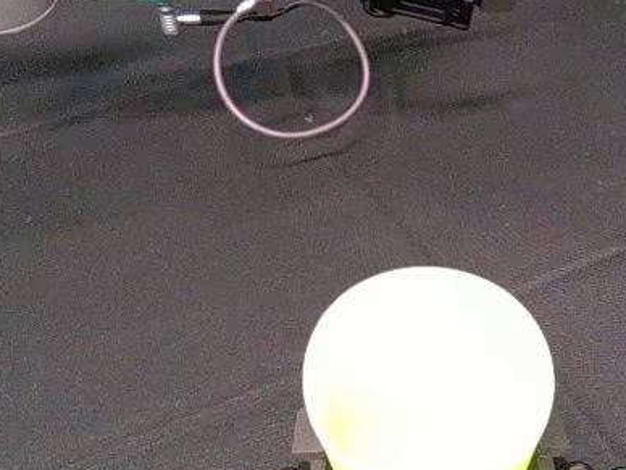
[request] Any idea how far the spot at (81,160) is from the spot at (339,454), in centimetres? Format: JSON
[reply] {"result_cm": 30.0}
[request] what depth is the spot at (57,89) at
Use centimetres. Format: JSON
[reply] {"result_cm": 47.0}
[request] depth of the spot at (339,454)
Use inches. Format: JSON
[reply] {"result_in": 5.8}
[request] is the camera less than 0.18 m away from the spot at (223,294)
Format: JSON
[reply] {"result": false}
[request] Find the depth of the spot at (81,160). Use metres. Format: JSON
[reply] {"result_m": 0.395}
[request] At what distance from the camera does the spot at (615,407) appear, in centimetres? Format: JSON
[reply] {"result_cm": 22.1}
